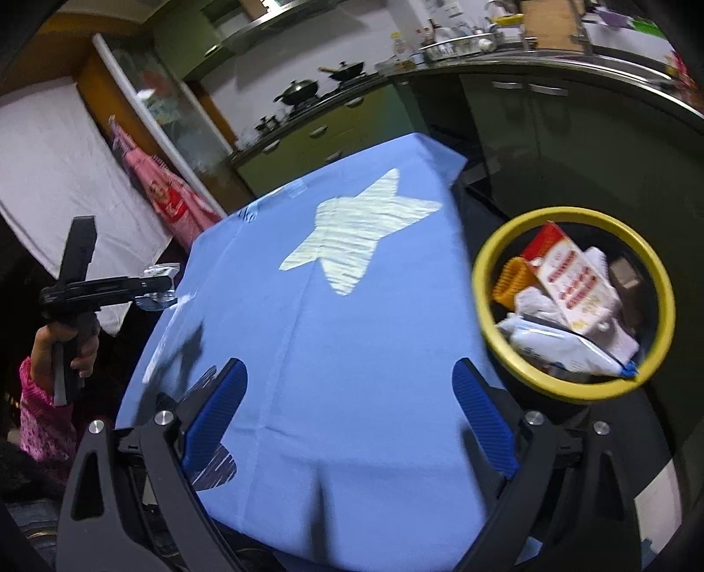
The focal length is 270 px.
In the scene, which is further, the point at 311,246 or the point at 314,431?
the point at 311,246

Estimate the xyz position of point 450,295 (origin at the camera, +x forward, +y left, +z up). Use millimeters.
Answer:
(203, -80, -5)

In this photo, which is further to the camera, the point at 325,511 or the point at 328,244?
the point at 328,244

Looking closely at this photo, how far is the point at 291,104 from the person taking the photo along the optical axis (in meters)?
1.686

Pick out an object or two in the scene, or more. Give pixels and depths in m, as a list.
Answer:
- yellow-rimmed bin [572, 304]: 0.182 m

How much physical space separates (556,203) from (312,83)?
1790mm

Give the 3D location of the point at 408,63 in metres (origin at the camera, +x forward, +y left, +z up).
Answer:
(1.574, -0.484, 1.817)

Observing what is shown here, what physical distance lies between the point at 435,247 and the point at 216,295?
0.346 m

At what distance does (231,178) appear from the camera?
166.0 centimetres

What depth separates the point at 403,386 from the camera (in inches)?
6.82

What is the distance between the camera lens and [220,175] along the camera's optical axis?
152.6 centimetres

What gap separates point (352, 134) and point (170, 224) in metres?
1.320

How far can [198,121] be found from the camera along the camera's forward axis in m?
1.456

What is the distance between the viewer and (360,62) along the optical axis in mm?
1498

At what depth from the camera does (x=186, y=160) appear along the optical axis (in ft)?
3.928

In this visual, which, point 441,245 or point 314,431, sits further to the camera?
point 441,245

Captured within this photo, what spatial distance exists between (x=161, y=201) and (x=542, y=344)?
5.223 feet

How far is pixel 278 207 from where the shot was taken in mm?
527
